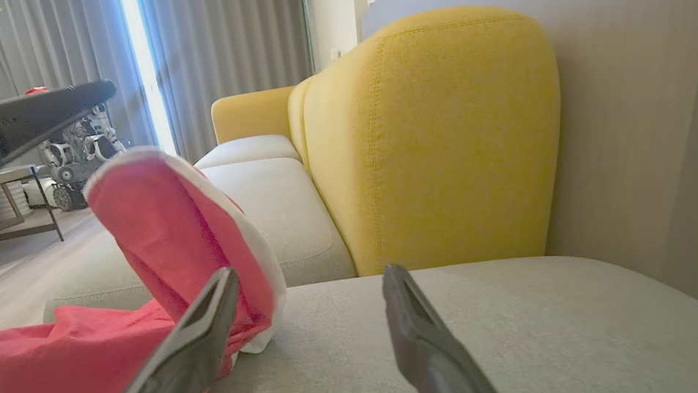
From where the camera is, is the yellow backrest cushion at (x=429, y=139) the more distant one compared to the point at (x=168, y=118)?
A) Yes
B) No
B)
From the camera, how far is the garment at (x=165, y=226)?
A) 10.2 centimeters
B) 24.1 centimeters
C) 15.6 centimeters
B)
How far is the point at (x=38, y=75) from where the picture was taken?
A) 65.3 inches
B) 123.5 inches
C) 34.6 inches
B)
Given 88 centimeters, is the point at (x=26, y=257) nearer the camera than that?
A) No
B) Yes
A)
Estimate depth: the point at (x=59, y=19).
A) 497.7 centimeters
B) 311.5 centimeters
B)
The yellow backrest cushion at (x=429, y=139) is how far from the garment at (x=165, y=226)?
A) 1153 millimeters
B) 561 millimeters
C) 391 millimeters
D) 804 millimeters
C)
